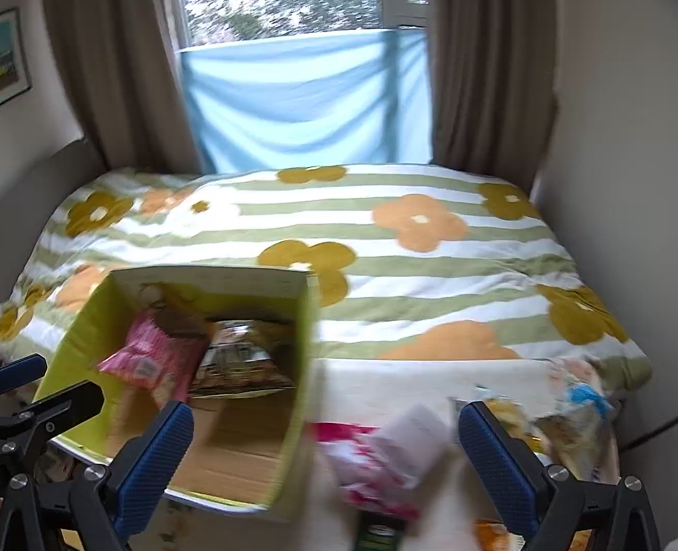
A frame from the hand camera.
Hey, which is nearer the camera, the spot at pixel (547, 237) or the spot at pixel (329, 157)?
spot at pixel (547, 237)
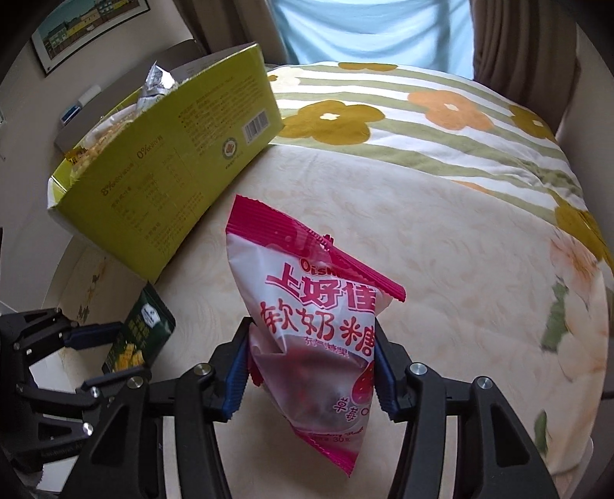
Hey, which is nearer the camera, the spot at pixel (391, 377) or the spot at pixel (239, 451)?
spot at pixel (391, 377)
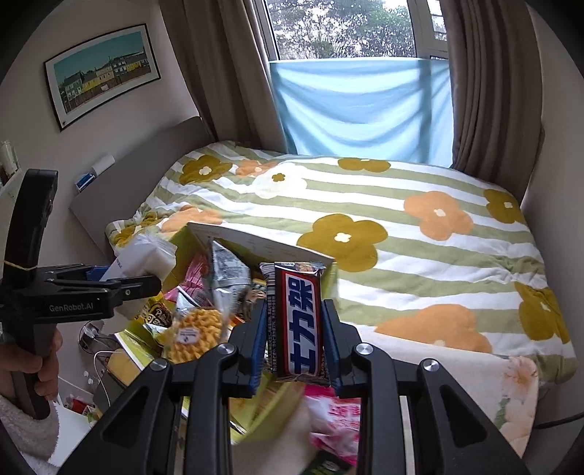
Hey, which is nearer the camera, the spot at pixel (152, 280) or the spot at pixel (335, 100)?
spot at pixel (152, 280)
